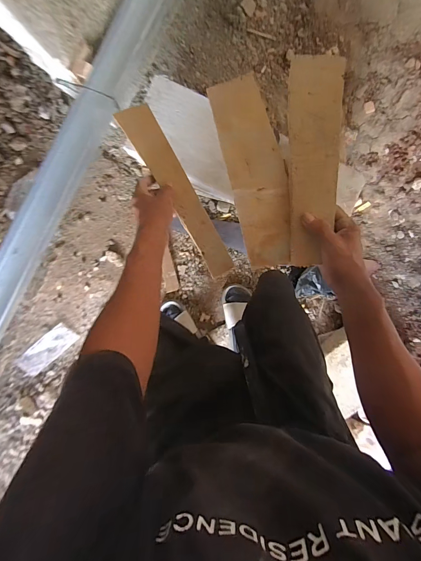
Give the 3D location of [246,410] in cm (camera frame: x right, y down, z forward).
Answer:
(6.2, 20.7, 52.3)

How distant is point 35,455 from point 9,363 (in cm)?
90.7

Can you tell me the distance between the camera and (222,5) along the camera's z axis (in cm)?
80.5

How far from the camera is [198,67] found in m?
0.845

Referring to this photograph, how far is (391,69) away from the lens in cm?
83.7

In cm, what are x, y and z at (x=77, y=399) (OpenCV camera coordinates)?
(-12.4, 10.8, 30.5)

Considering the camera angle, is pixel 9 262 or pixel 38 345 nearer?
pixel 9 262

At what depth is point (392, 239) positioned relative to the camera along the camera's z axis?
3.156 feet

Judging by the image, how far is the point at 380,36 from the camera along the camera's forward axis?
32.59 inches

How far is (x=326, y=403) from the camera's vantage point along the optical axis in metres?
0.530

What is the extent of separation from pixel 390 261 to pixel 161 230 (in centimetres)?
86.2

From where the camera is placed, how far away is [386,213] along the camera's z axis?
0.949 metres

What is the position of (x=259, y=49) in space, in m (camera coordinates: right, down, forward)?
(0.158, -0.741, 0.853)

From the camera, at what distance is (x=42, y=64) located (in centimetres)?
52.4

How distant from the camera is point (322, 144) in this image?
374mm

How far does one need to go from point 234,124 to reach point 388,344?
1.139ft

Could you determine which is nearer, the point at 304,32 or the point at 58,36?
the point at 58,36

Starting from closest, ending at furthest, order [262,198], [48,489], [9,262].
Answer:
[48,489], [262,198], [9,262]

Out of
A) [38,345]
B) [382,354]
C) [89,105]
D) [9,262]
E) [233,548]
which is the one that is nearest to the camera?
[233,548]

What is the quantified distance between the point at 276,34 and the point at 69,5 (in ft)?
2.268

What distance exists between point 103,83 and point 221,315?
739 millimetres

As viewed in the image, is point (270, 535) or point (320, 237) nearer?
point (270, 535)

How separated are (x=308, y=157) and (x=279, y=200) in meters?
0.069
